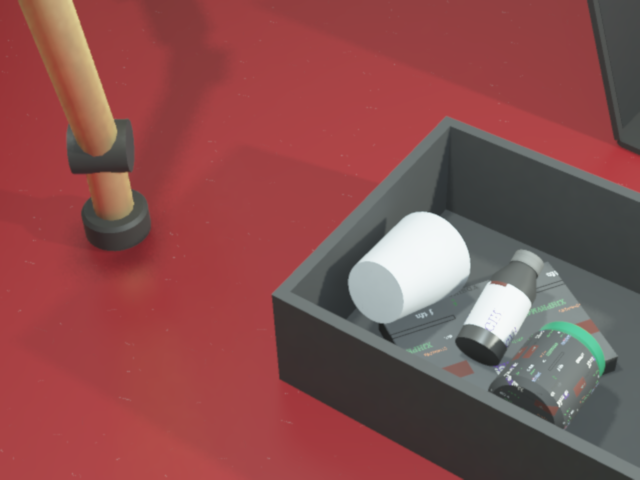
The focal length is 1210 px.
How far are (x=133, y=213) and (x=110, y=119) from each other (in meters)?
0.138

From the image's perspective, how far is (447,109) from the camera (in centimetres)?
144.2

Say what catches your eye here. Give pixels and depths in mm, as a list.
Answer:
- bottle (500, 310): 1105 mm

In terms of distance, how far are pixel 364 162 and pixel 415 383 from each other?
414 millimetres

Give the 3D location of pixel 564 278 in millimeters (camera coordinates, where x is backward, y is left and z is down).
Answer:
(-1236, -250, 39)

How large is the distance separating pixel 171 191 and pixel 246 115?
154 mm

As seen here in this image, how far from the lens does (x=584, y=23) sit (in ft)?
5.111

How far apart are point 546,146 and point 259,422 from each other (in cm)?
49.7

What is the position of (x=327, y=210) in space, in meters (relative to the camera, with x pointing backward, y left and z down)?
(-1.324, -0.008, -0.032)

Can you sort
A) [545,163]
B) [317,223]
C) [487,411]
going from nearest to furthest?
[487,411] → [545,163] → [317,223]

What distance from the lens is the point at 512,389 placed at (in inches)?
40.30

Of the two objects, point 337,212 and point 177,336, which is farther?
point 337,212

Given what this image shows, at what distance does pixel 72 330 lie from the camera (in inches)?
47.73

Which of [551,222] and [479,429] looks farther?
[551,222]

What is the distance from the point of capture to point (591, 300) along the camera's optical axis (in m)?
1.213

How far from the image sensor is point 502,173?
1229 millimetres

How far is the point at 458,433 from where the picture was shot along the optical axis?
3.382 feet

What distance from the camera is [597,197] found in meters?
1.171
